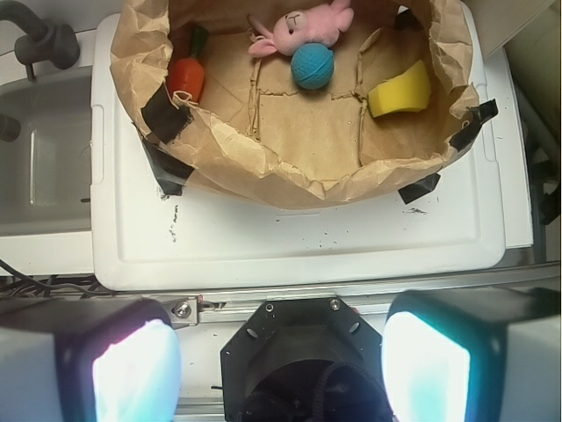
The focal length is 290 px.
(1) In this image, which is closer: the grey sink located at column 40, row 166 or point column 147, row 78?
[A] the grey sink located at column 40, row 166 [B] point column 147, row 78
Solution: [B]
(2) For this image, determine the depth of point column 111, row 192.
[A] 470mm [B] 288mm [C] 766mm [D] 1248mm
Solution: [B]
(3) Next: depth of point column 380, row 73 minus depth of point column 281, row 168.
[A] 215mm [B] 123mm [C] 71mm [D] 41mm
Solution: [B]
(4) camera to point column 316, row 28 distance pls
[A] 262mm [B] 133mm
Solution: [A]
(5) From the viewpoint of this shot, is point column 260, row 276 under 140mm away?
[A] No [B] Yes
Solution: [A]
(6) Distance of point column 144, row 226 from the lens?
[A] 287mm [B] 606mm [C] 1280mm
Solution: [A]
